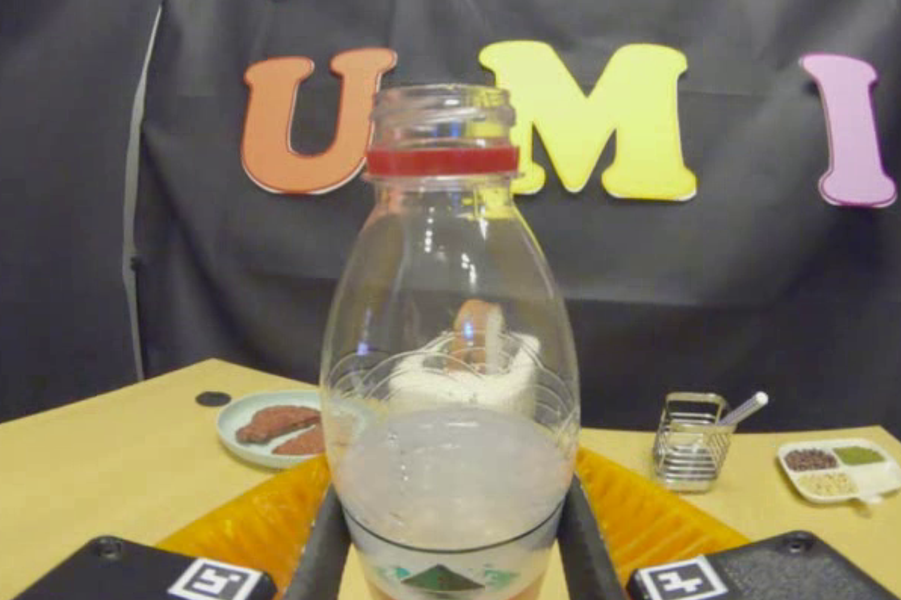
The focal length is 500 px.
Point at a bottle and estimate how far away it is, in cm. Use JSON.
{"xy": [446, 337], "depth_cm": 9.3}
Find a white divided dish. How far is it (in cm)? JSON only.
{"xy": [298, 398], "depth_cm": 60.5}
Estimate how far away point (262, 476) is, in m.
0.431
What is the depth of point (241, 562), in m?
0.078
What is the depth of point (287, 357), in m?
0.861
